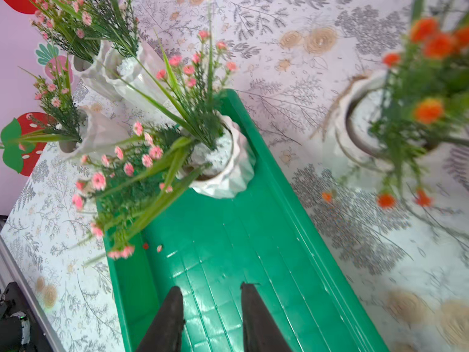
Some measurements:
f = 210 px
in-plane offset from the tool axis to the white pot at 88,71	8.4in left, 3.4in up
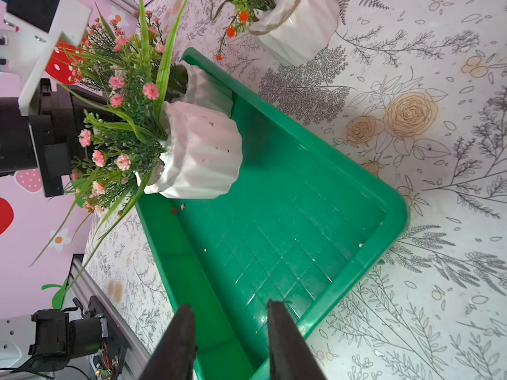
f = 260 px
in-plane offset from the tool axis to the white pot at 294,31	2.6in right, 3.4in up
